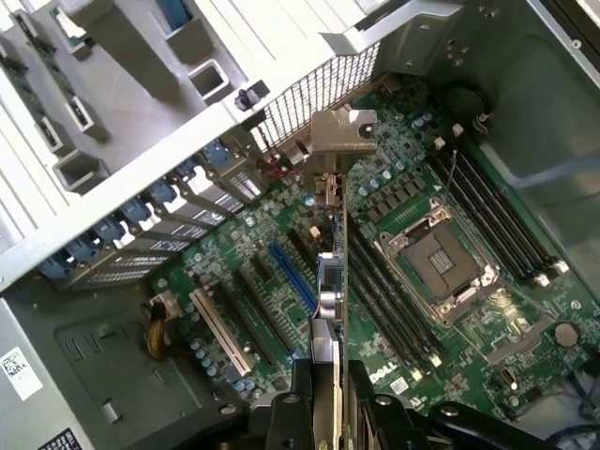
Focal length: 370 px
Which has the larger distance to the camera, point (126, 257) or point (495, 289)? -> Of point (126, 257) and point (495, 289), the more remote from the camera is point (495, 289).
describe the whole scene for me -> A black gripper is holding a thin card with a metal bracket, seen edge-on, over a green motherboard. The board sits in an open metal case and has a CPU socket, long black memory slots on both sides of it, and a row of expansion slots. The case's slotted rear panel with blue latches runs along the upper left.
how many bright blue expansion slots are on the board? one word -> One
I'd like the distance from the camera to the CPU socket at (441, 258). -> From the viewpoint of this photo, the CPU socket at (441, 258) is 13.0 inches away.
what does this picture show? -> A gripper holding a card above the motherboard inside an open desktop computer case.
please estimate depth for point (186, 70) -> Point (186, 70) lies at roughly 14.9 inches from the camera.
